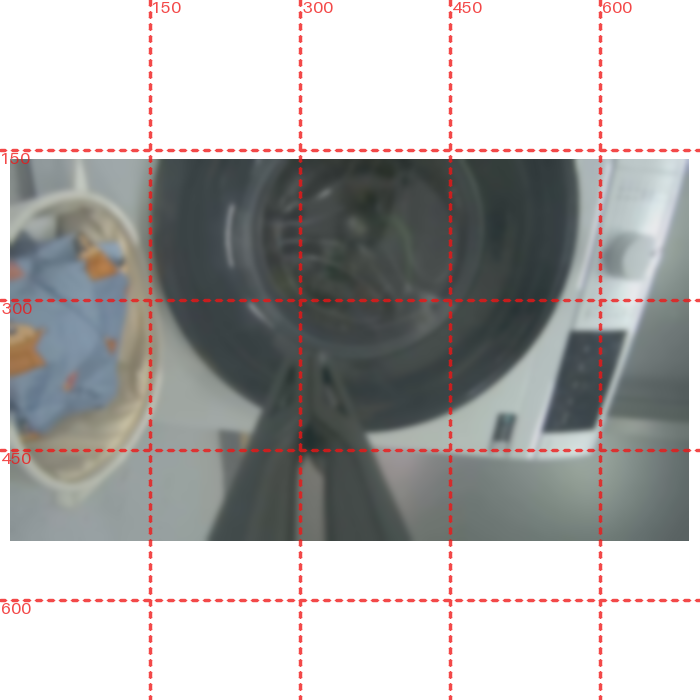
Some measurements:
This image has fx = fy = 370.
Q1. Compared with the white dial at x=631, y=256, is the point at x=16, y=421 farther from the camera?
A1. Nope.

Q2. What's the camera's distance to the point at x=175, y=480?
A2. Approx. 43.0 in.

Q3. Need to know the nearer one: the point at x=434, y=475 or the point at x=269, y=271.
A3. The point at x=269, y=271.

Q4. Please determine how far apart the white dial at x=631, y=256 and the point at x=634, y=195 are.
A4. Approx. 2.9 in.

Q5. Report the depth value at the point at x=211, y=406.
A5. Approx. 22.9 in.

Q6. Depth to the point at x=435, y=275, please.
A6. Approx. 18.7 in.

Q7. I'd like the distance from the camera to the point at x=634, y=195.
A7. Approx. 17.2 in.

